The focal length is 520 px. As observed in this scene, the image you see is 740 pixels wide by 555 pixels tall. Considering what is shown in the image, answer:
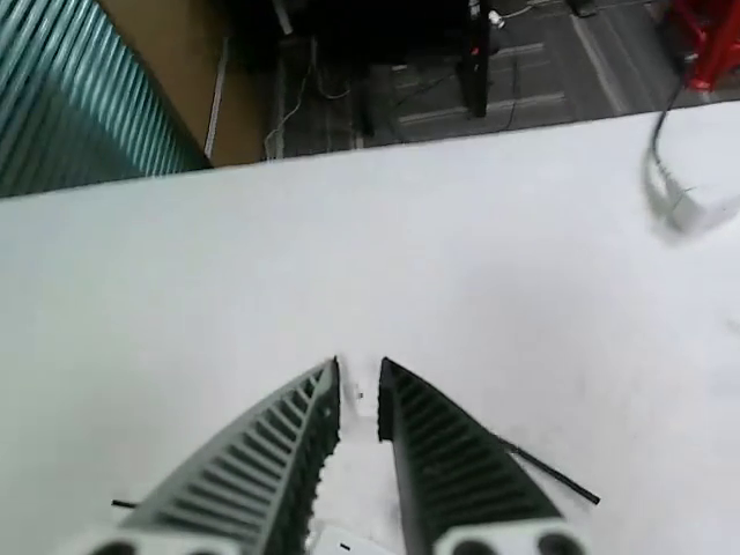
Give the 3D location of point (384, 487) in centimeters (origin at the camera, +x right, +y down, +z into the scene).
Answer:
(0.9, 13.6, 34.1)

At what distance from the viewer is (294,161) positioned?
0.524 meters

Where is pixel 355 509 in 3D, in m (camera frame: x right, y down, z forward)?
(-0.009, 0.148, 0.337)

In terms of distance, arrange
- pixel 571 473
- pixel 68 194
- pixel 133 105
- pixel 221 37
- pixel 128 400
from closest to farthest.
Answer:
pixel 571 473, pixel 128 400, pixel 68 194, pixel 133 105, pixel 221 37

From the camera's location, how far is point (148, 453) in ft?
1.256

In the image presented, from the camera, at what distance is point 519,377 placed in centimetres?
36.8

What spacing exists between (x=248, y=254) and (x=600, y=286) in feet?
0.968

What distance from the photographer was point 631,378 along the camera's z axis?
14.03 inches

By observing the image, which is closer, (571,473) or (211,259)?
(571,473)

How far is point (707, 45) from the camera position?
1405 millimetres

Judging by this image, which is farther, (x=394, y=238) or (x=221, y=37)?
(x=221, y=37)

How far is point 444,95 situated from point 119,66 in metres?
0.964

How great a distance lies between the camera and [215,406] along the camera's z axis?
1.294 ft

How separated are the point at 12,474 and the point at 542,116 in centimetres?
149.2

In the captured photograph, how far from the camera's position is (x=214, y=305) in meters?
0.446

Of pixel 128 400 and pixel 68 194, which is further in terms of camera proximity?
pixel 68 194

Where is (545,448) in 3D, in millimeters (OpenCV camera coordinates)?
(114, 110, 341)

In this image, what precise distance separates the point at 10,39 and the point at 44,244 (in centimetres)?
41.8

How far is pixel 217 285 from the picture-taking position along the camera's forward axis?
0.457 meters

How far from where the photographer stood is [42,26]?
0.796 meters

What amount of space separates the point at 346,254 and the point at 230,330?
11.6 centimetres

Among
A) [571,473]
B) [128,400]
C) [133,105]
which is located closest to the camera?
[571,473]

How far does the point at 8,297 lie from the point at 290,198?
0.277 metres
